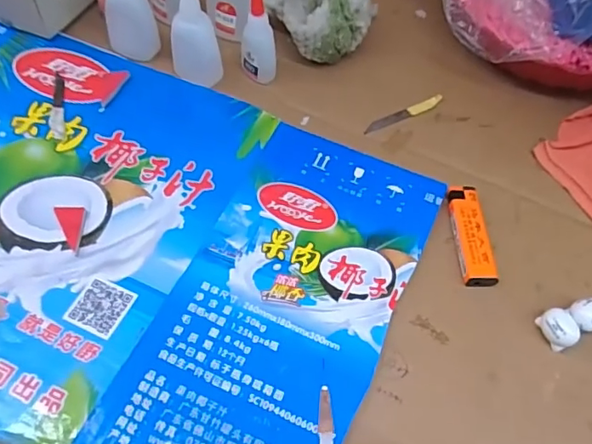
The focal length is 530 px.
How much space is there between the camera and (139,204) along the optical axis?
0.40m

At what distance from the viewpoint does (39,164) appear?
0.41m

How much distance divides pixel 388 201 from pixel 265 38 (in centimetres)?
17.0

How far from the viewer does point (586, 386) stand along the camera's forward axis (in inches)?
13.44

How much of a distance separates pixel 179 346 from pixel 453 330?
184 millimetres

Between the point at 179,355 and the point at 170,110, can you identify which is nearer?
the point at 179,355

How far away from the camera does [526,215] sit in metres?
0.41

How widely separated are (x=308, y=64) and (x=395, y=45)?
0.09 m

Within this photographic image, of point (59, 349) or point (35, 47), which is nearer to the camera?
point (59, 349)

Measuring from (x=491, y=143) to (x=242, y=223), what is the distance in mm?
223

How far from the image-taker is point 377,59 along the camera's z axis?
48.9 cm

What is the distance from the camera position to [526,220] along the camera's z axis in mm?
405

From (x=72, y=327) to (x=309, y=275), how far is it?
0.16m

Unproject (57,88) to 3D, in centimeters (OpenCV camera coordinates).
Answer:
(-20.1, -11.3, 45.0)

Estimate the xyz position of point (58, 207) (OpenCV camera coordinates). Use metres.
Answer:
(-0.172, -0.010, 0.386)

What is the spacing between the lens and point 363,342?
1.143 ft

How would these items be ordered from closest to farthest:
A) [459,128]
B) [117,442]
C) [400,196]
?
1. [117,442]
2. [400,196]
3. [459,128]

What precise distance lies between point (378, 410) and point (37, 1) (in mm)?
422

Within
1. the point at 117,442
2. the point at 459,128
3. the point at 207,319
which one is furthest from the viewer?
the point at 459,128

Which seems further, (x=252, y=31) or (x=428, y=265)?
(x=252, y=31)

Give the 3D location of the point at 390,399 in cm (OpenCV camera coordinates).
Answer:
(6.0, 11.3, 33.4)

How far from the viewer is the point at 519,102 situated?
18.72 inches

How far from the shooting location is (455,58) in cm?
50.0
